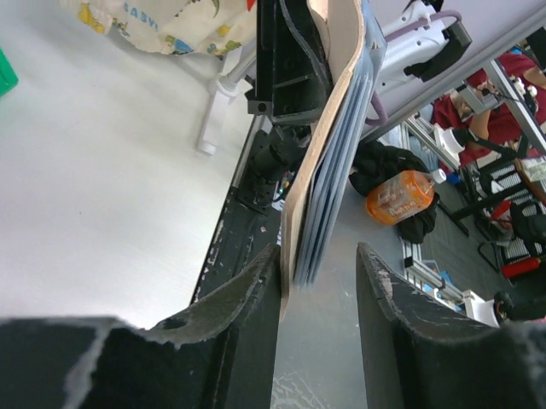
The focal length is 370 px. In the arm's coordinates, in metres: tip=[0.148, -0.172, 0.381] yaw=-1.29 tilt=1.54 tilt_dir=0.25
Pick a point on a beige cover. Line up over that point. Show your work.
Beige cover: pixel (351, 37)
Going straight down, the gripper lands at: (78, 392)
Error right in the picture ≈ -0.019 m (as if seen from straight overhead; perspective puts the point's pixel right of the landing spot)
Error up in the picture ≈ 0.079 m
Picture right, in the arm's axes = (cos(yaw), sin(yaw)) = (cos(-1.29), sin(-1.29)) = (0.277, -0.961)
Picture up, in the arm's axes = (-sin(yaw), cos(yaw)) = (0.961, 0.277)
Move = error right · picture right + error up · picture up = -0.019 · (0.277, -0.961) + 0.079 · (0.961, 0.277) = (0.071, 0.040) m
Target = tip + move = (0.148, -0.172) + (0.071, 0.040) = (0.219, -0.132) m
Distance to move = √(0.071² + 0.040²) = 0.081 m
Lined up already (within 0.02 m)? 0.081 ≥ 0.02, so no
